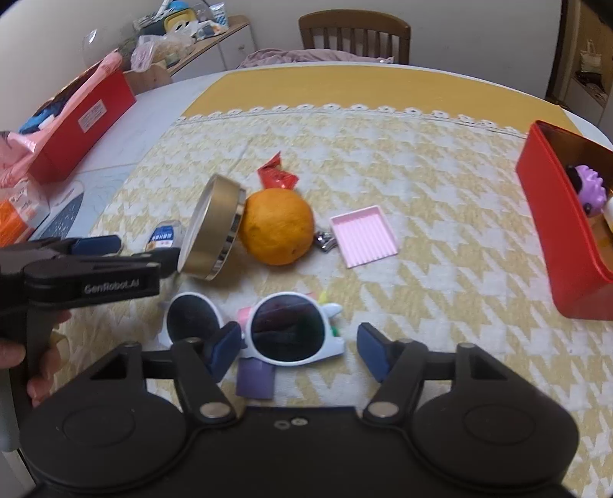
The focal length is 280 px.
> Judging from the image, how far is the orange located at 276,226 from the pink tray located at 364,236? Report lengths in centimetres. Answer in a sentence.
The orange located at 276,226 and the pink tray located at 364,236 sit about 7.4cm from each other.
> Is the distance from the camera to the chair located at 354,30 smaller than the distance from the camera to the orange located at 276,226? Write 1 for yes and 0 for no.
0
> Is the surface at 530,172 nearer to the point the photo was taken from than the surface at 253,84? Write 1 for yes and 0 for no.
1
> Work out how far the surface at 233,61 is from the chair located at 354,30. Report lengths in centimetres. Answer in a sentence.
A string stretched from the surface at 233,61 to the chair located at 354,30 would measure 46.1cm.
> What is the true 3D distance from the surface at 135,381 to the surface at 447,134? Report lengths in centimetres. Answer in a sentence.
The direct distance between the surface at 135,381 and the surface at 447,134 works out to 35.3cm.
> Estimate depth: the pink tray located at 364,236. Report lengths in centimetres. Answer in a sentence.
From the look of it, the pink tray located at 364,236 is 21.6cm from the camera.
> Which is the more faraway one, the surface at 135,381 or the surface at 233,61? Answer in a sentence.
From the camera's viewpoint, the farther of the surface at 135,381 and the surface at 233,61 is the surface at 233,61.
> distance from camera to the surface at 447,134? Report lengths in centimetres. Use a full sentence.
The camera's distance to the surface at 447,134 comes out to 27.6cm.
